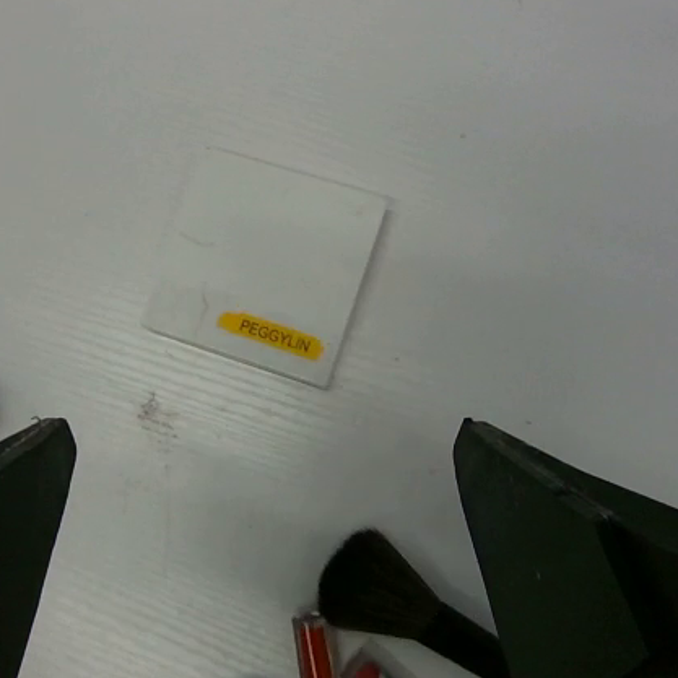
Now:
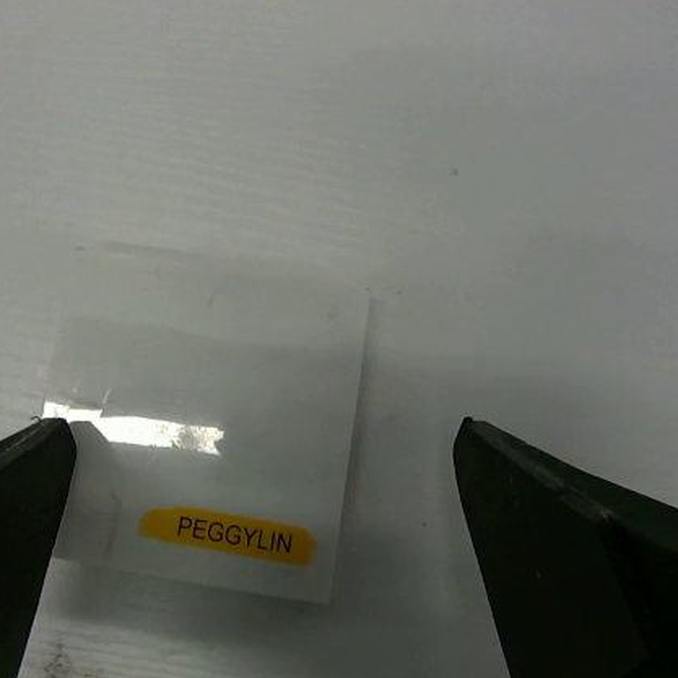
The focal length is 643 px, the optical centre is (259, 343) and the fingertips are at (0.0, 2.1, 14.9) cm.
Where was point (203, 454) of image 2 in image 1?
[263, 283]
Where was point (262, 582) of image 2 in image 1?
[287, 367]
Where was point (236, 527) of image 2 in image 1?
[276, 331]
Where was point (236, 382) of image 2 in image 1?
[291, 245]
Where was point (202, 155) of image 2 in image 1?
[293, 102]
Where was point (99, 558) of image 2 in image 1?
[189, 337]
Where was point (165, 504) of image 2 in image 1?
[234, 310]
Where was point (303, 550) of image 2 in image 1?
[315, 351]
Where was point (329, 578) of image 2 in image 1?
[328, 371]
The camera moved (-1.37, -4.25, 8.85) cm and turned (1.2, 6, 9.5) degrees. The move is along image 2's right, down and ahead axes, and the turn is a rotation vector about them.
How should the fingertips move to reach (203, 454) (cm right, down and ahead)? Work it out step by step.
Same point in image 1: (263, 283)
Lens distortion: small
With the camera's turn undone = (263, 283) rotated by (-1.2, -6, -9.5) degrees = (187, 302)
Shift in y = 302 - 454 = -152 px
Pixels from centre = 302 - 343 = -41 px
Depth = (focal length × move down - pixels from centre × move ahead) / shift = (643 × (-4.25) - (-41) × 8.85) / (-152) = (-2732.75 - (-362.85)) / (-152) = -2369.9 / (-152) = 15.6 cm
Right of the camera = (x - centre x) × depth / focal length = (203 - 259) × 15.6 / 643 = -1.4 cm
Down from the camera = (y - centre y) × depth / focal length = (454 - 343) × 15.6 / 643 = 2.7 cm
Offset = (right, down, depth) - fingertips = (-1.4, 2.7, 15.6) - (0.0, 2.1, 14.9) = (-1.4, 0.6, 0.7) cm
Would the fingertips close on that exact spot? yes
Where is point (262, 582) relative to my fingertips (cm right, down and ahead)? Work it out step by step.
Same point in image 1: (287, 367)
Lens distortion: small
With the camera's turn undone = (287, 367) rotated by (-1.2, -6, -9.5) degrees = (225, 381)
Shift in y = 381 - 582 = -201 px
Pixels from centre = 381 - 343 = 38 px
Depth = (focal length × move down - pixels from centre × move ahead) / shift = (643 × (-4.25) - 38 × 8.85) / (-201) = (-2732.75 - 336.3) / (-201) = -3069.05 / (-201) = 15.3 cm
Right of the camera = (x - centre x) × depth / focal length = (262 - 259) × 15.3 / 643 = 0.1 cm
Down from the camera = (y - centre y) × depth / focal length = (582 - 343) × 15.3 / 643 = 5.7 cm
Offset = (right, down, depth) - fingertips = (0.1, 5.7, 15.3) - (0.0, 2.1, 14.9) = (0.1, 3.6, 0.4) cm
Would the fingertips close on that exact spot? no
